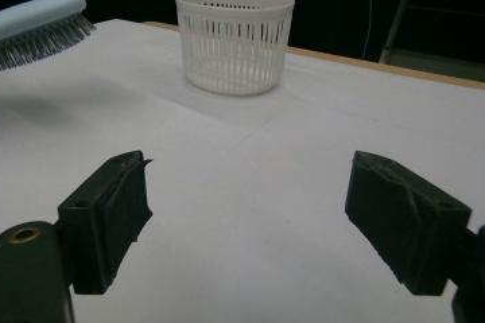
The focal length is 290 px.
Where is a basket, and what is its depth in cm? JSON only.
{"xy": [235, 43], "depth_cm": 29.8}
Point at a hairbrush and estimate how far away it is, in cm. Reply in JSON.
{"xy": [24, 34], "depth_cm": 25.1}
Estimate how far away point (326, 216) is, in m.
0.196
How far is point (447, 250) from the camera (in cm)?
6.9
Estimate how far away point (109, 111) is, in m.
0.313
